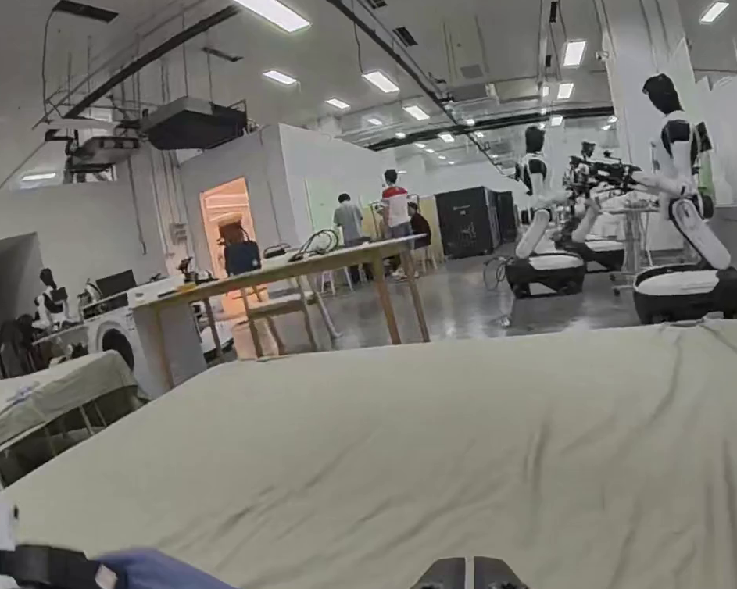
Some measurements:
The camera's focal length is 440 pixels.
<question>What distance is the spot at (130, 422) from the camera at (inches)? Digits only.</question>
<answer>45.8</answer>
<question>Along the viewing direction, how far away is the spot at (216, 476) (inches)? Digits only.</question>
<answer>26.8</answer>
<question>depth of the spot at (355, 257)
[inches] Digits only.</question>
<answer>82.2</answer>
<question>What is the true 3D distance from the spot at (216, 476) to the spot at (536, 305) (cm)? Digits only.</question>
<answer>330.9</answer>
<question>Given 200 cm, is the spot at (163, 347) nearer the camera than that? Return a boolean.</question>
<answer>False</answer>
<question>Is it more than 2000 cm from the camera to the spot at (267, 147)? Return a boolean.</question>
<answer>False</answer>
